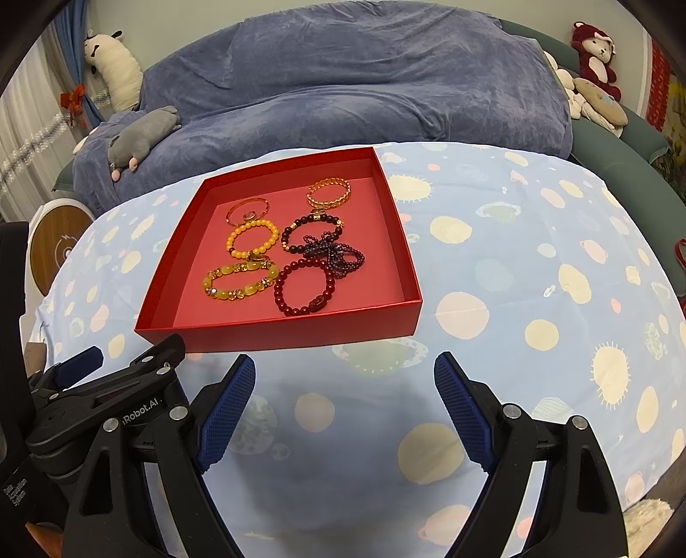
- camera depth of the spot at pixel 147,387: 9 centimetres
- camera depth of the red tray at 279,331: 18 centimetres
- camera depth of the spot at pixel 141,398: 8 centimetres
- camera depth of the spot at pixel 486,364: 18 centimetres
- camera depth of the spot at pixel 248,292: 25 centimetres
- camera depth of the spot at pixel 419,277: 24 centimetres
